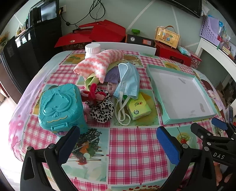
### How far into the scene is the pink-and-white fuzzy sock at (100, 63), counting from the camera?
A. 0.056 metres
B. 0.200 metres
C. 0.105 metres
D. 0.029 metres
B

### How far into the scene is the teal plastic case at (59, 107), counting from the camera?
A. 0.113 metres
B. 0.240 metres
A

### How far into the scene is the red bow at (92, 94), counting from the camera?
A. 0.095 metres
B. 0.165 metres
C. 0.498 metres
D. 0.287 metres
B

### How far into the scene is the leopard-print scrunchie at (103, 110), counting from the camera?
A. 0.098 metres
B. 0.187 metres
B

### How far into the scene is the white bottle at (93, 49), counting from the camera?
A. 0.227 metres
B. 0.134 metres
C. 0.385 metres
A

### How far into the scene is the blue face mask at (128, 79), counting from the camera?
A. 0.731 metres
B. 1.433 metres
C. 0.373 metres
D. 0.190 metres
D

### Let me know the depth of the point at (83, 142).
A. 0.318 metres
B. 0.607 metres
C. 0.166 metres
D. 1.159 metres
C

